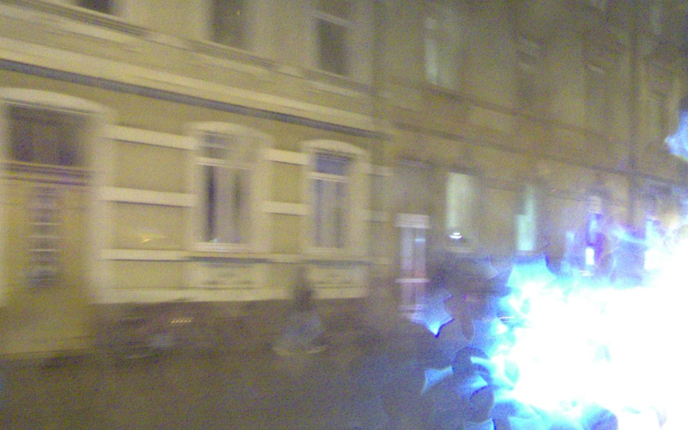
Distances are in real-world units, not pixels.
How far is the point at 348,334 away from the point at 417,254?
298 cm

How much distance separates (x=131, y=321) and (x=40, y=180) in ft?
8.31

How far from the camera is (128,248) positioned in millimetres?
9131

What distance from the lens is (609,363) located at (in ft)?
16.5

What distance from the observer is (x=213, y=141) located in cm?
1034

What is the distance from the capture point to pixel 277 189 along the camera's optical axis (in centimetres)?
1087

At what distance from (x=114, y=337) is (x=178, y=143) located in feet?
10.9

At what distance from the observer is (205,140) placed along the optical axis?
10263mm

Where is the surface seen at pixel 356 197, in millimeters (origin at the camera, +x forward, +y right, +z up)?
(11994, 257, 358)

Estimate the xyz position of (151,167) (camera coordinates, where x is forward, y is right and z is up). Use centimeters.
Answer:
(946, -326, 76)

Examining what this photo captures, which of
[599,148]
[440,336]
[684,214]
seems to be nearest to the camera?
[440,336]

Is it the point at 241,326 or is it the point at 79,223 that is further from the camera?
the point at 241,326

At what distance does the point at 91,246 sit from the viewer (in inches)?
346

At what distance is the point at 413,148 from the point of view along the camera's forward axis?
1308 centimetres

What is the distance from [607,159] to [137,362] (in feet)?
50.0

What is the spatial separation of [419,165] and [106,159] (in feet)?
23.9

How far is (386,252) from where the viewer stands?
12.4 metres

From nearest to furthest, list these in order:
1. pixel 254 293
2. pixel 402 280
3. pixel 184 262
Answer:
1. pixel 184 262
2. pixel 254 293
3. pixel 402 280

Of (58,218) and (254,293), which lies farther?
(254,293)

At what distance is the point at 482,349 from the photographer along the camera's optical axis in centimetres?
775

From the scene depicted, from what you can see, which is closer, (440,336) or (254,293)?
(440,336)

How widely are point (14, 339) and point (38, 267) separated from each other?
110 cm

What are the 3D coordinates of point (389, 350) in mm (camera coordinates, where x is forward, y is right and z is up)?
(9602, 813, -2294)
